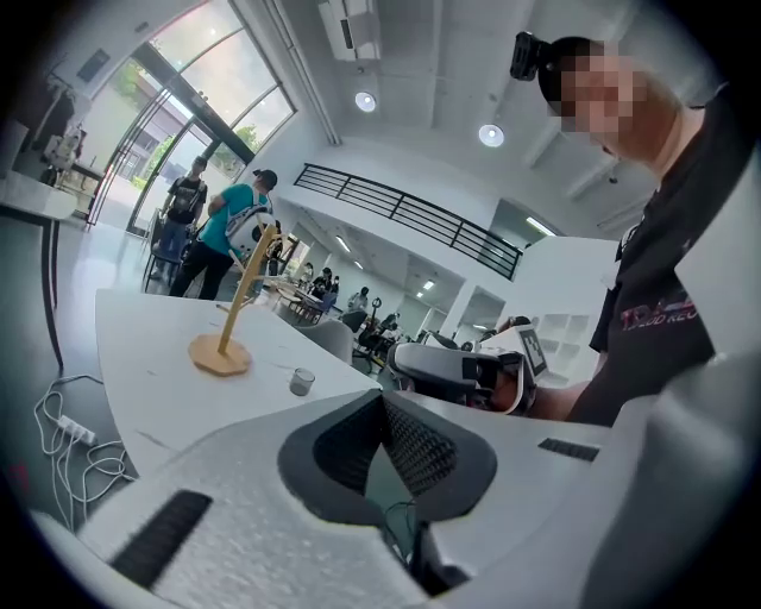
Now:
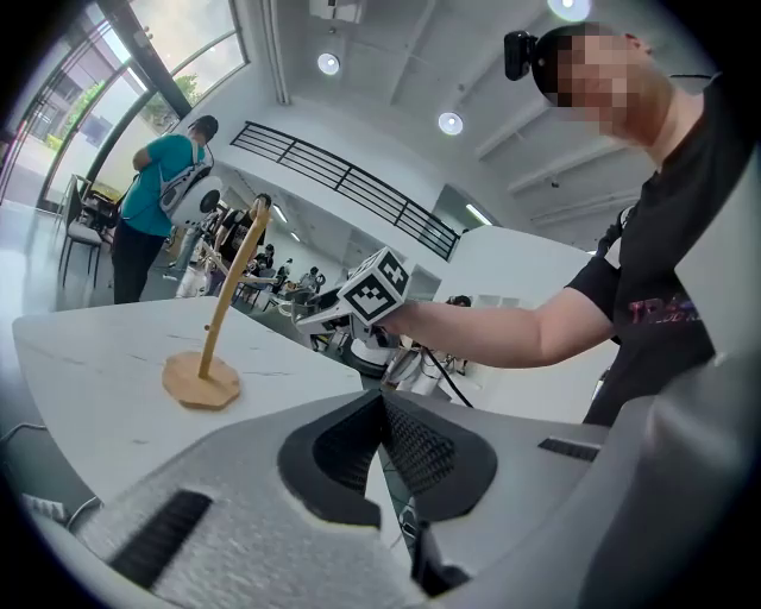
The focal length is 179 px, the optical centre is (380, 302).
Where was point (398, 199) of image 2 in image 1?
[453, 220]
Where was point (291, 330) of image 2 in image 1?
[340, 343]
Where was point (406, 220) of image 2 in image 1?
[462, 241]
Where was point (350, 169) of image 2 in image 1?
[402, 197]
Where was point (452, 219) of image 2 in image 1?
[513, 235]
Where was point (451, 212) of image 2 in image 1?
[511, 227]
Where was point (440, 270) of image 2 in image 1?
[503, 291]
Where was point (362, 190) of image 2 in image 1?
[416, 216]
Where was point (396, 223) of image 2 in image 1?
[452, 244]
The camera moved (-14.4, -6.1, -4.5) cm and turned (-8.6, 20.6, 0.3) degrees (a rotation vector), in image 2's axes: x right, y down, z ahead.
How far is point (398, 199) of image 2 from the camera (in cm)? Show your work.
Same point in image 1: (453, 220)
Lens distortion: too large to triangulate
Depth ≈ 381.0 cm
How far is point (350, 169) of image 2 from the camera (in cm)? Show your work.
Same point in image 1: (402, 197)
Lens distortion: too large to triangulate
Depth ≈ 343.0 cm
